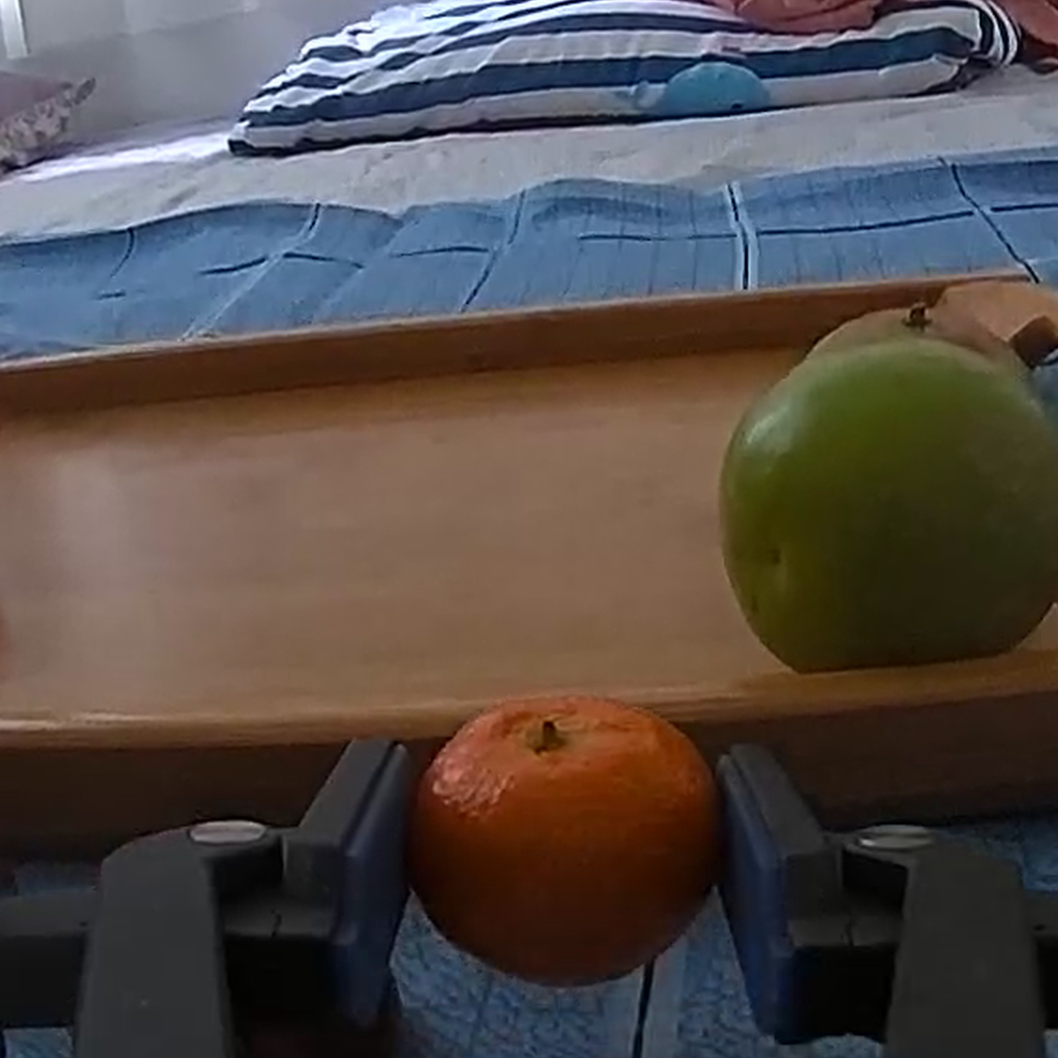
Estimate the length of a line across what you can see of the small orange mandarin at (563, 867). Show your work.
Real size ≈ 2.7 cm
Endpoints: (563, 698), (563, 986)
Size in pixels = 986 - 698 = 288 px
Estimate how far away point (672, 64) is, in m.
1.189
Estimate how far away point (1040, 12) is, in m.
1.368
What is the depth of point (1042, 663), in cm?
20.1
